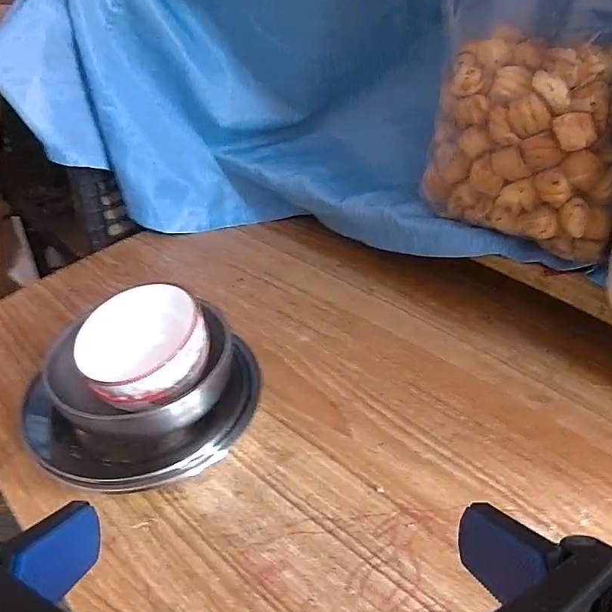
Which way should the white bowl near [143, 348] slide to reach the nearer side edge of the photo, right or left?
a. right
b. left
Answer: b.
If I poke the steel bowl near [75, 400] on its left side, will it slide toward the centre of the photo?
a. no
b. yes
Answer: b.
